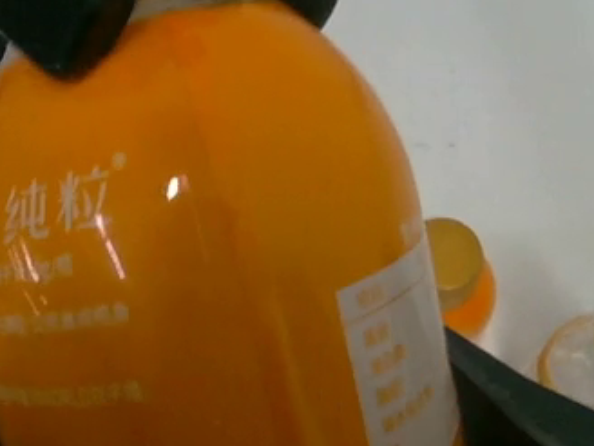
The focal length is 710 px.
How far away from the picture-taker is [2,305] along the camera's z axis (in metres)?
0.074

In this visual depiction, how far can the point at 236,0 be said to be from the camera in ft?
0.258

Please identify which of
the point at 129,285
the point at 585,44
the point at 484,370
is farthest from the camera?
the point at 585,44

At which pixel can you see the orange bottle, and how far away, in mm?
(210, 338), 68 mm

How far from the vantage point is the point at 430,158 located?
1.626ft

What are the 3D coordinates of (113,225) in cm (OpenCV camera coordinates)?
(-1.8, 0.0, 6.7)

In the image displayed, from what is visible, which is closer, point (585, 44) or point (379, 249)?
point (379, 249)

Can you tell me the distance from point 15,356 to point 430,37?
0.504 meters

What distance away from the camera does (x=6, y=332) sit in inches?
2.93

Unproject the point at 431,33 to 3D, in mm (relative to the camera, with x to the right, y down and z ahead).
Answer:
(100, -141, 539)

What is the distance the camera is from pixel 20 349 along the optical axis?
7.4 cm

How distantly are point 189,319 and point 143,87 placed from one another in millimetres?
23

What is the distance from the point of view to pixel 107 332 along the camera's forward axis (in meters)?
0.068

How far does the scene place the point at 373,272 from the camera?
0.246ft

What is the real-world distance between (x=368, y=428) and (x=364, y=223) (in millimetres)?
21

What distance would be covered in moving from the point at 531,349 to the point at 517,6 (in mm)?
259

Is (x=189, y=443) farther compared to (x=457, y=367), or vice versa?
(x=457, y=367)

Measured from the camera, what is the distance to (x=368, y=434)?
0.074 metres
